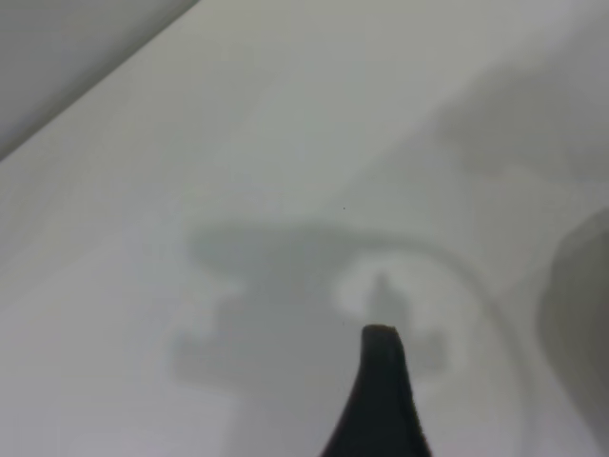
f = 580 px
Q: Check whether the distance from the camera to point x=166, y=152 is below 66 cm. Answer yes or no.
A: Yes.
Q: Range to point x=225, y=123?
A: Roughly 37.9 cm.
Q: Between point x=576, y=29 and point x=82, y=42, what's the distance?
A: Straight line: 31.3 cm.
